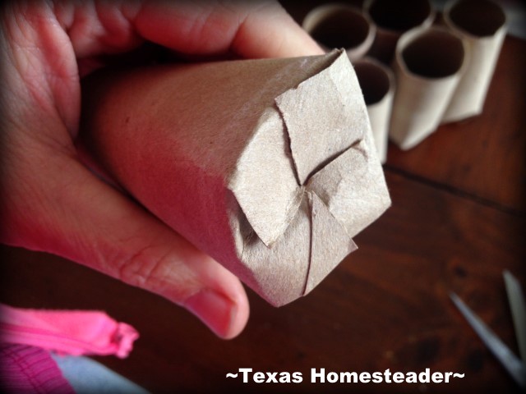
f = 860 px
Estimate the distance from the camera to the cardboard tube opening near (338, 27). (in mm) approximately 538 mm
distance from the cardboard tube opening near (338, 27) to the metal scissor blade near (517, 310) (mm)? approximately 203 mm
does the camera sit more than 800 mm from the spot at pixel (334, 297)
Yes or no? no
Does the spot at pixel (334, 8) appear deeper in the image than the spot at pixel (57, 231)? Yes or no? yes
Is the metal scissor blade near (517, 310) more distant from the camera than 300 mm? Yes or no? yes
Please tell me the depth of the spot at pixel (434, 304) as seen from the camera. (in mm) approximately 490 mm
Estimate the true distance between the spot at pixel (57, 231) and the spot at pixel (334, 8). (in mm) approximately 225 mm
